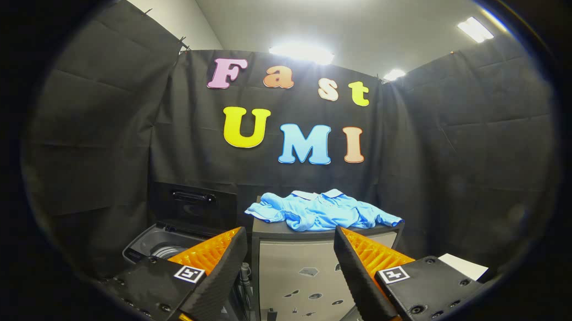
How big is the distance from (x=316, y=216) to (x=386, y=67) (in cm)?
291.9

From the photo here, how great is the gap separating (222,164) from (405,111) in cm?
131.6

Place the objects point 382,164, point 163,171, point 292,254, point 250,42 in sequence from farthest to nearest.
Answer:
point 250,42 > point 382,164 > point 163,171 > point 292,254

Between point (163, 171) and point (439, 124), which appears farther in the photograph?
point (163, 171)

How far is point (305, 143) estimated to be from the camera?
3.824ft

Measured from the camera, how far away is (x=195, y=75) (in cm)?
97.8

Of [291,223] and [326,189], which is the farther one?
[326,189]

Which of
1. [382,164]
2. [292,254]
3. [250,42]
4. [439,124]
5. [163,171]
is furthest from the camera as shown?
[250,42]

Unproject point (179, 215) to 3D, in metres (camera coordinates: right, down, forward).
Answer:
(-0.418, 0.248, 0.570)

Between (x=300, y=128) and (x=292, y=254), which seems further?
(x=300, y=128)

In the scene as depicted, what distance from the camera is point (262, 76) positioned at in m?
1.131

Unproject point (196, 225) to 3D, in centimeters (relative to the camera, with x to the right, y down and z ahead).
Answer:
(-35.0, 29.1, 58.4)

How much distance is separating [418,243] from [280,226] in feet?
3.164

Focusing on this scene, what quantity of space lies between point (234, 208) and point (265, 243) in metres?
0.285

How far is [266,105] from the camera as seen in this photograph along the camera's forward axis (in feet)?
3.768

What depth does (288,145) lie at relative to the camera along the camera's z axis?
115.9 cm

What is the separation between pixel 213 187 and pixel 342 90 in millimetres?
1230

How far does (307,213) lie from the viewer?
0.411 metres

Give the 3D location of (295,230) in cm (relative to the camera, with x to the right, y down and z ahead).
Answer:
(1.9, 17.1, 35.1)

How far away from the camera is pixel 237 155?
112.0cm

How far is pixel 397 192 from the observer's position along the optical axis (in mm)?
975

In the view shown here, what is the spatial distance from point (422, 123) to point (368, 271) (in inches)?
45.48

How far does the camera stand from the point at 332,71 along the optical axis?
1.225 meters
